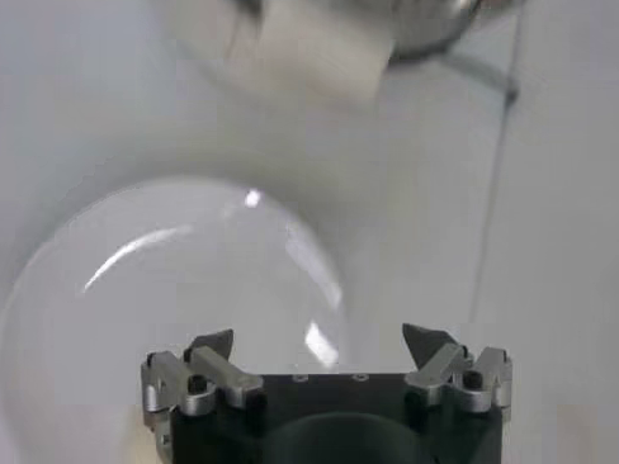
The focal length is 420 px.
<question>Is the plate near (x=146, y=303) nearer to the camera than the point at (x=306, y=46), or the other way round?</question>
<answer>the point at (x=306, y=46)</answer>
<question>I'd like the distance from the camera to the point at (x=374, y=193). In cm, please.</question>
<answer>I'd estimate 48.5 cm.</answer>
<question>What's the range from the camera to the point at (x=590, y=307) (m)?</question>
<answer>Approximately 0.532 m.</answer>
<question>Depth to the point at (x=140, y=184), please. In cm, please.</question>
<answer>38.5 cm.</answer>
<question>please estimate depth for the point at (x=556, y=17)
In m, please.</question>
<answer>0.547 m, roughly.</answer>
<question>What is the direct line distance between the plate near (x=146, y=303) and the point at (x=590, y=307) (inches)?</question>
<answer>I'd say 20.8 in.</answer>
